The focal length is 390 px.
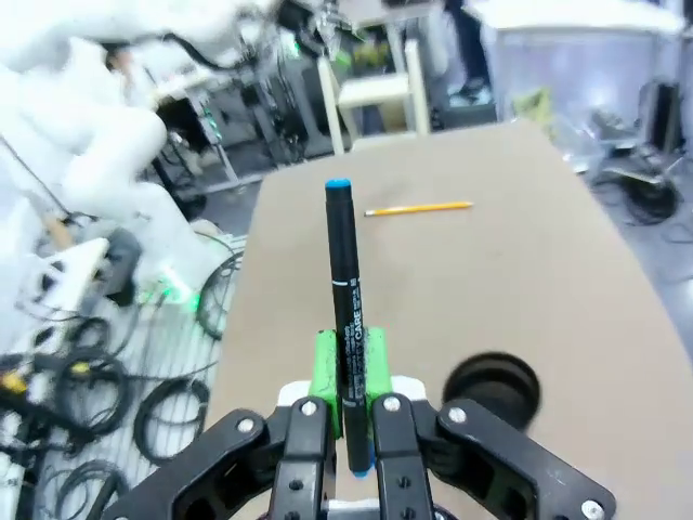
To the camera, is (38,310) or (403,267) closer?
(403,267)

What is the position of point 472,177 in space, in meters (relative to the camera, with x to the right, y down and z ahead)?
(0.216, -0.160, 0.643)

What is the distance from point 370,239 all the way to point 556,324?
297mm

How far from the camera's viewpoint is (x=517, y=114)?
199.0 cm

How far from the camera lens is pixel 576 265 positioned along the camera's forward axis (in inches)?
18.22

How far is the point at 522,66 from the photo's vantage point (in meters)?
2.50

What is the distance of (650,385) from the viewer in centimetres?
32.7

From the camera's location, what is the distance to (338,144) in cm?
163.5

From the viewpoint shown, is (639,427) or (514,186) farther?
(514,186)

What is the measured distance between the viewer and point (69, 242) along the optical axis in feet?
5.13

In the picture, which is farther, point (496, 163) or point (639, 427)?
point (496, 163)

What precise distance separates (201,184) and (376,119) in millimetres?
1346

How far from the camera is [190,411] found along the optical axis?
618mm

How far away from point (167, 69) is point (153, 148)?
2851 millimetres

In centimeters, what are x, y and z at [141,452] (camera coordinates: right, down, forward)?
(-35.9, 31.8, 57.1)

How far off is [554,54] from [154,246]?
3093 mm

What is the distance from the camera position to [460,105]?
1.72 m
